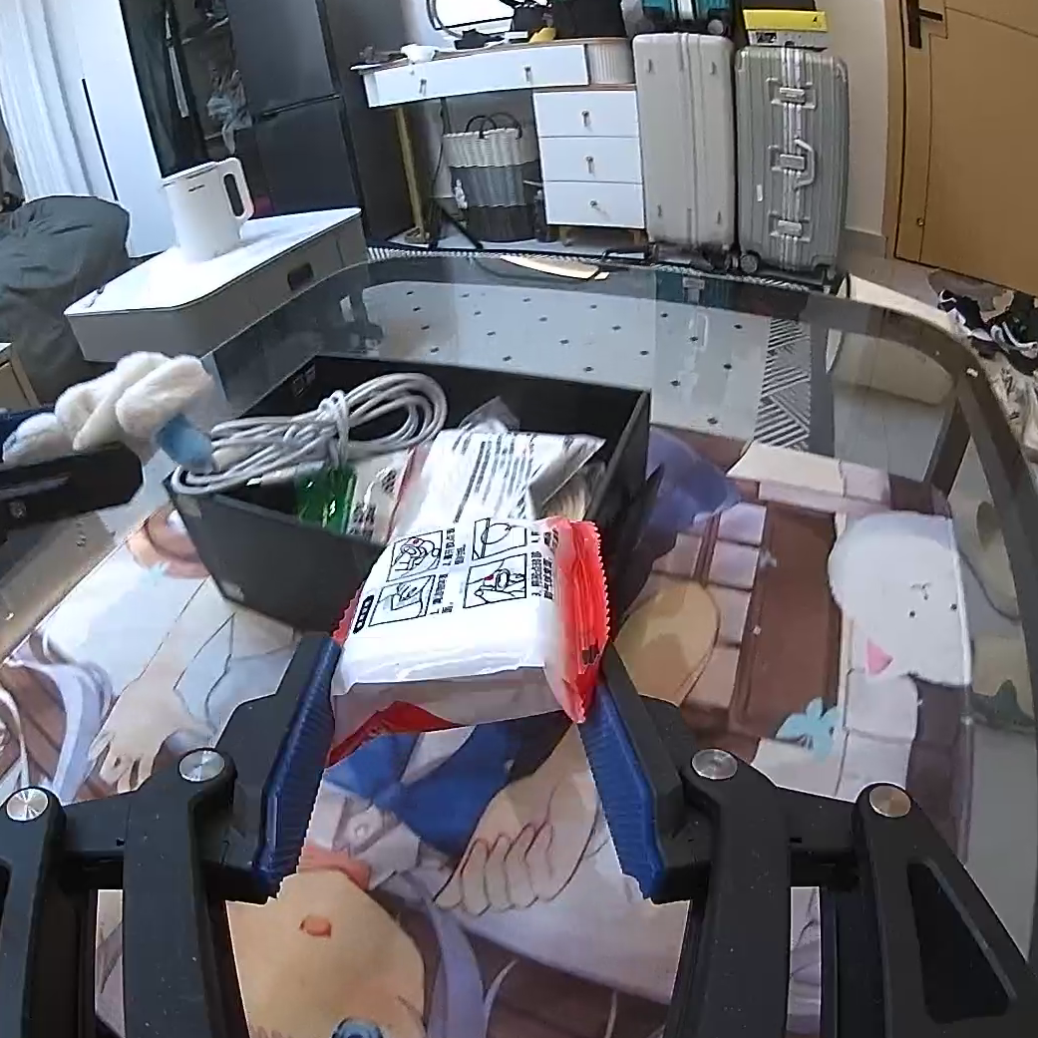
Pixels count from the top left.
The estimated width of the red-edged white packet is 0.052 m.
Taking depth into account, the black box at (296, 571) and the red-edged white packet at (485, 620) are 0.135 m apart.
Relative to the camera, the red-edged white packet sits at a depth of 0.113 m.
